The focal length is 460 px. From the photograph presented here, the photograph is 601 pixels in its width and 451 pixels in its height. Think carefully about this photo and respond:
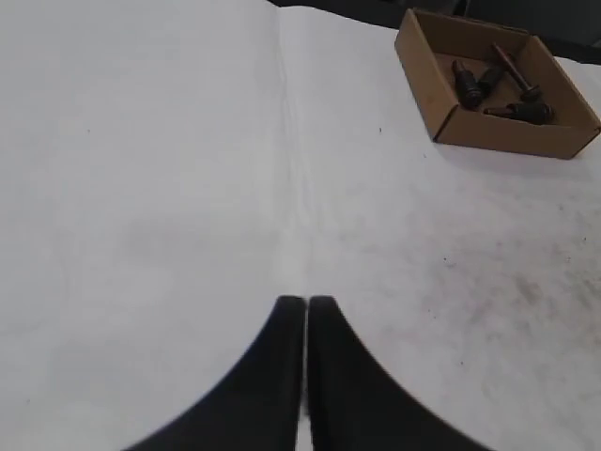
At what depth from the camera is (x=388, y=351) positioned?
0.855 ft

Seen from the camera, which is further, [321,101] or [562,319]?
[321,101]

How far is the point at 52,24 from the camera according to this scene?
14.55 inches

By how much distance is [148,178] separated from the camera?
11.67 inches

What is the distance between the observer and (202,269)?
264mm

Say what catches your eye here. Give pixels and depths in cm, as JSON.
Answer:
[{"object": "box", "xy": [493, 86], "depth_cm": 46.7}, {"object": "cloth", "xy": [286, 169], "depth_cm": 33.3}]

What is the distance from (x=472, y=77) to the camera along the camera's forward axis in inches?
18.23

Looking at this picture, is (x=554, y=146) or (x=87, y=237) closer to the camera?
(x=87, y=237)

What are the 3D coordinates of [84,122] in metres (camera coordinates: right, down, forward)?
(-0.145, -0.055, 0.313)

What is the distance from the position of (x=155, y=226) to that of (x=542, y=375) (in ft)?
0.804

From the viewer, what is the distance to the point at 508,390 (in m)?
0.265

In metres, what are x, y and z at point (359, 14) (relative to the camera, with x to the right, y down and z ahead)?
(0.066, -0.216, 0.528)

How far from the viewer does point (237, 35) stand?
0.430 m

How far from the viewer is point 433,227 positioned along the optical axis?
1.095 ft

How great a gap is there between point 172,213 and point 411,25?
310 millimetres

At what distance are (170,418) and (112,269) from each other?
0.085 m

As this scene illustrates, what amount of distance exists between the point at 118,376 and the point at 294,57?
31.4 centimetres

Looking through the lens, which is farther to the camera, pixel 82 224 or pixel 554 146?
pixel 554 146
